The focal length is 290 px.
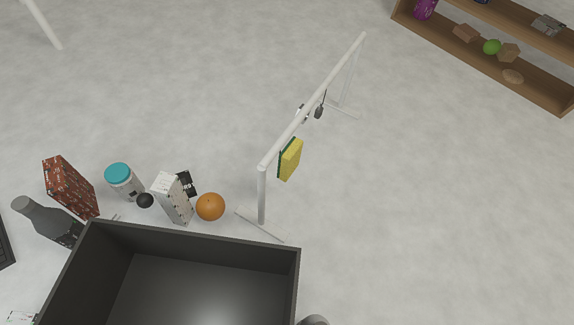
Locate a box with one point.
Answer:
[172, 198]

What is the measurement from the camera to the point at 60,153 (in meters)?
0.856

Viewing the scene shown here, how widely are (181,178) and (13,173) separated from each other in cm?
47.2

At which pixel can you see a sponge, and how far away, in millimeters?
(289, 158), 606 millimeters

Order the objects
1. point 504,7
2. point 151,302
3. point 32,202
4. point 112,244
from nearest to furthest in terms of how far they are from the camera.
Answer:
point 32,202, point 112,244, point 151,302, point 504,7

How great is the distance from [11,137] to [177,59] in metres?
0.575

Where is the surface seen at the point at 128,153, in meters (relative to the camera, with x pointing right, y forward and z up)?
(-0.478, 0.874, 0.028)

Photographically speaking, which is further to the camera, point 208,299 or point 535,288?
point 535,288

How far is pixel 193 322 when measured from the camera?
25.52 inches

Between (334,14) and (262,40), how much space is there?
406mm

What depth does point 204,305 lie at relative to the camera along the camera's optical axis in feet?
2.194

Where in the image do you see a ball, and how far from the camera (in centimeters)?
(145, 200), 75.6 centimeters

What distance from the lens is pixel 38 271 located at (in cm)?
68.2

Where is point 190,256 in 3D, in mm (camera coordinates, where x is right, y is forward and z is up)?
(-226, 678, -222)

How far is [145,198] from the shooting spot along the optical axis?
757mm

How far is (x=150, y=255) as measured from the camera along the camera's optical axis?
0.718m

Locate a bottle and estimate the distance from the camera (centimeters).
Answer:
[50,221], 58.5 centimeters

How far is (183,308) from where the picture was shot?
0.662 meters

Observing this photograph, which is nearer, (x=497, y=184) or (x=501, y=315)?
(x=501, y=315)

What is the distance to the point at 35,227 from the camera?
582 mm

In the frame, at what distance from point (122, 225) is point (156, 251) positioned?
0.544 ft
